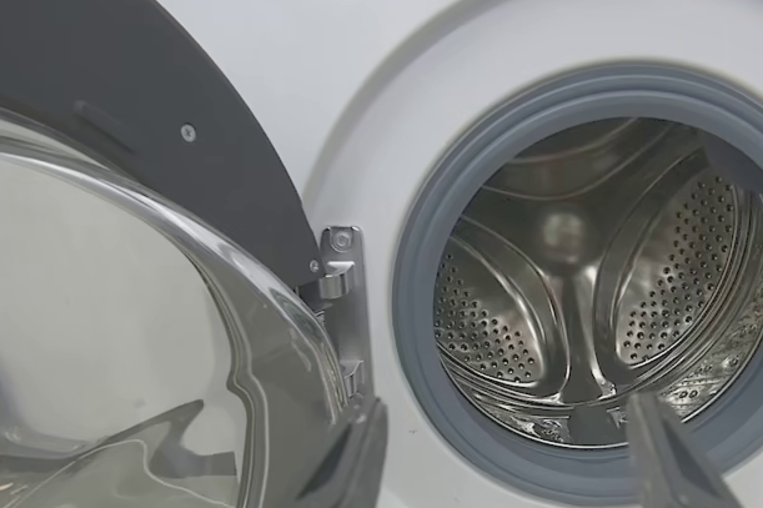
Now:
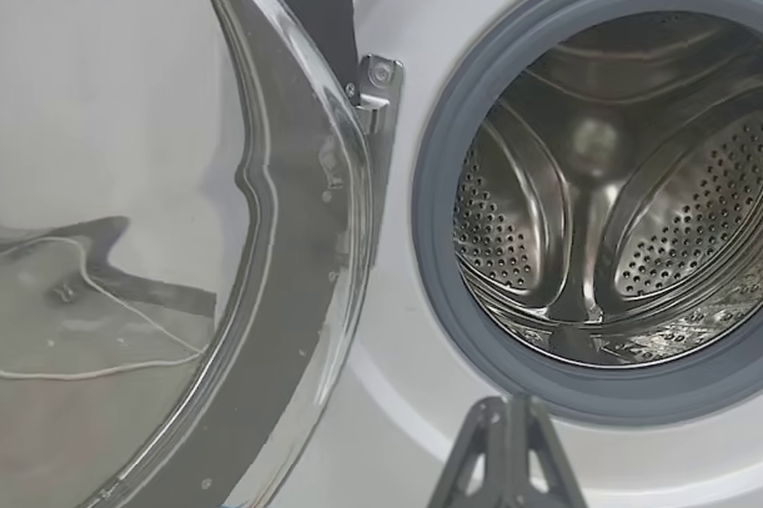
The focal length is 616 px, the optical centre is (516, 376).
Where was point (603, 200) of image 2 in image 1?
[585, 282]
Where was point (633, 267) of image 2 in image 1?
[631, 335]
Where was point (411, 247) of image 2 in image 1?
[403, 378]
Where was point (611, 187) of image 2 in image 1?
[589, 269]
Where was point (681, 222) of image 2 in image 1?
[665, 283]
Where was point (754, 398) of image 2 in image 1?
out of view
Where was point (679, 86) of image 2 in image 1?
[628, 165]
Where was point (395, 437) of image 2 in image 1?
out of view
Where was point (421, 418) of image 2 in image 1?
out of view
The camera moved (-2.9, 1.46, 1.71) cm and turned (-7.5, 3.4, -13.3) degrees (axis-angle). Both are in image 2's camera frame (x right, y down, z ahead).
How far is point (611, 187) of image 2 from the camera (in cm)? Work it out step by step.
Match in image 1: (589, 269)
Lens distortion: small
With the camera's turn undone = (589, 269) rotated by (7.5, -3.4, 13.3) degrees = (587, 201)
Disparity in x = 587 - 611 = -24 px
Pixels from centre = 587 - 516 = 71 px
Depth = (focal length * move right - pixels from centre * move ahead) / disparity = (616 * (-2.9) - 71 * 1.71) / (-24) = (-1786.4 - 121.41) / (-24) = -1907.81 / (-24) = 79.5 cm
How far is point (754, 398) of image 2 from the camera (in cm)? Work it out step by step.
Match in image 1: out of view, so can't triangulate
Estimated depth ≈ 51.3 cm
